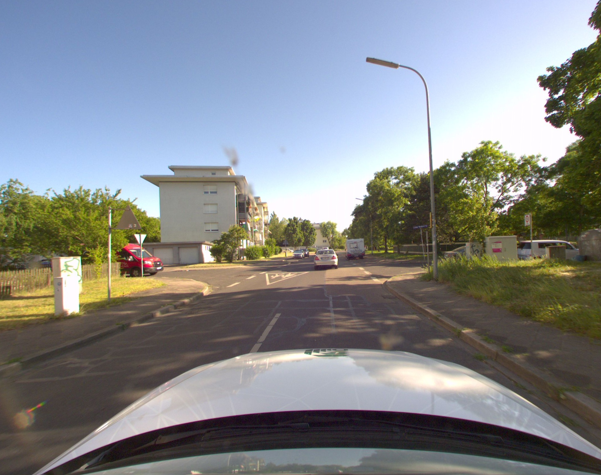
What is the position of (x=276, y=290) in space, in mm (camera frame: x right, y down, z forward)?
(-878, 1997, 10192)

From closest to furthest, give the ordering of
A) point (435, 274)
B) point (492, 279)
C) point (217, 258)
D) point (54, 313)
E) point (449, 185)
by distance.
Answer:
point (54, 313)
point (492, 279)
point (435, 274)
point (449, 185)
point (217, 258)

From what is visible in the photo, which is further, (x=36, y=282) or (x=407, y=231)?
(x=407, y=231)

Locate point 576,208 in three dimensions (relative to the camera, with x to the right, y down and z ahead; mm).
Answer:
(27889, -2945, 24832)

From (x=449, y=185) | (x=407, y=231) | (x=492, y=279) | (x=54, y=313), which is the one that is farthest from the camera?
(x=407, y=231)

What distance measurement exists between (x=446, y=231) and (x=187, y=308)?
31.9 m

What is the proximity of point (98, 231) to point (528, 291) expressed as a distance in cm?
1915

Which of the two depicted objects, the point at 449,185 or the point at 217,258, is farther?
the point at 217,258

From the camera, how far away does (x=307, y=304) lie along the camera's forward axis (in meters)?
7.43

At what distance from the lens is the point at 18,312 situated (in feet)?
25.7

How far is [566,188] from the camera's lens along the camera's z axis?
1151cm

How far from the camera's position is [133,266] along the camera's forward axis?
1955 cm

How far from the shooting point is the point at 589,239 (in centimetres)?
1270

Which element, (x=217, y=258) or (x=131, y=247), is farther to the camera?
(x=217, y=258)

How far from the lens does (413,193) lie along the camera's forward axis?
30.0 meters

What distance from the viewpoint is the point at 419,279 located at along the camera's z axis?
36.1ft

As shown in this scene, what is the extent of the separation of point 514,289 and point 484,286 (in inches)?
30.7

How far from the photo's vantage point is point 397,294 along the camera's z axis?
8.59m

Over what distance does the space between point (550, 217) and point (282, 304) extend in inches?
1199

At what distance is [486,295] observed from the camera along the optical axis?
6310 mm

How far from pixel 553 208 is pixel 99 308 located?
118ft

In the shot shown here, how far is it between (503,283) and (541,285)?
40.0 inches

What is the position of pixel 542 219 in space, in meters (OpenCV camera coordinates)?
(23.41, -1.74, 24.00)
